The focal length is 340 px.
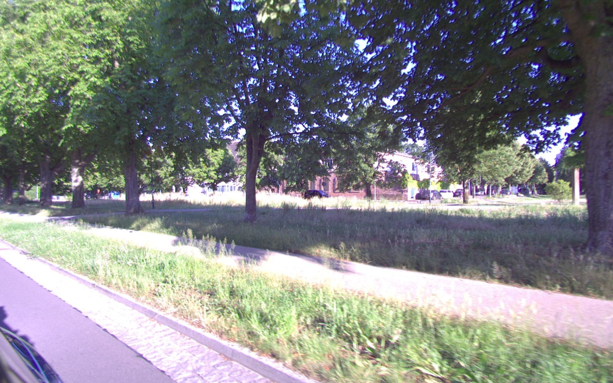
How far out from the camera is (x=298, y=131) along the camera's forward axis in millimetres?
12582

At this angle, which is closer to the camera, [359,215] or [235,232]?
[235,232]

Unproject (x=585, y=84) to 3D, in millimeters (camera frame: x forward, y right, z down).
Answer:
(6829, 5570, -2067)

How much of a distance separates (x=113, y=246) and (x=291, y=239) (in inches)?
168

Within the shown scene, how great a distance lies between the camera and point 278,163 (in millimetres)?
14566

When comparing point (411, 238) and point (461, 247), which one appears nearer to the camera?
point (461, 247)

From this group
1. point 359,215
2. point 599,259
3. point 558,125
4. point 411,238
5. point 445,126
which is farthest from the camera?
point 359,215

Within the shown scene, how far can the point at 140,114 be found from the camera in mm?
14653

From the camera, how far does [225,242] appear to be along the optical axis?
9.44 m

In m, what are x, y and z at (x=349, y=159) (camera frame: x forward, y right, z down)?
(13.44, 1.70, -1.22)

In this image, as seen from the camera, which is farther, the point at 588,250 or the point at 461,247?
the point at 461,247

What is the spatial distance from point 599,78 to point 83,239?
12303 mm

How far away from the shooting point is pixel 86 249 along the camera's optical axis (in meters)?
8.40

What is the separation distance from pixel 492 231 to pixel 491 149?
316cm

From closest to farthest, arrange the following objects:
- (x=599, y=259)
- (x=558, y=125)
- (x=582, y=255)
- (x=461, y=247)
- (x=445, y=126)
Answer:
(x=599, y=259)
(x=582, y=255)
(x=461, y=247)
(x=445, y=126)
(x=558, y=125)

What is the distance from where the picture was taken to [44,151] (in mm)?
32115

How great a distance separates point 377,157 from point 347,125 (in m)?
1.60

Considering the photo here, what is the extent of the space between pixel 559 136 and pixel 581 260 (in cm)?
562

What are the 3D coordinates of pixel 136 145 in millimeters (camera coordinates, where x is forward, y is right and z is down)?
(17291, -8635, -2247)

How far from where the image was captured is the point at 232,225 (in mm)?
11582

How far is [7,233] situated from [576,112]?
1891cm

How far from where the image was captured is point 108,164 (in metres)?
34.3

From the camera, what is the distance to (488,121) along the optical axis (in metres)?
9.49
